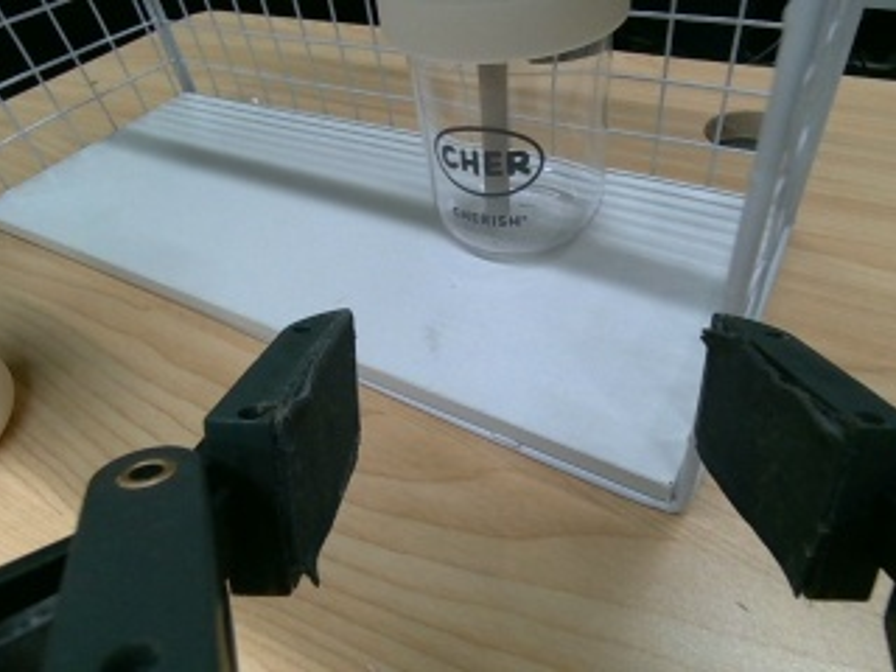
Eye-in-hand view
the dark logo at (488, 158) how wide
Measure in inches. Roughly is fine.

Around 1 in

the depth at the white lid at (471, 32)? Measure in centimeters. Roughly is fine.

Around 18 cm

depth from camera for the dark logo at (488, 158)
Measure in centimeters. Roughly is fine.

Around 21 cm

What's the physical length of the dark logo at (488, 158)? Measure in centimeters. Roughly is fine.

Around 4 cm

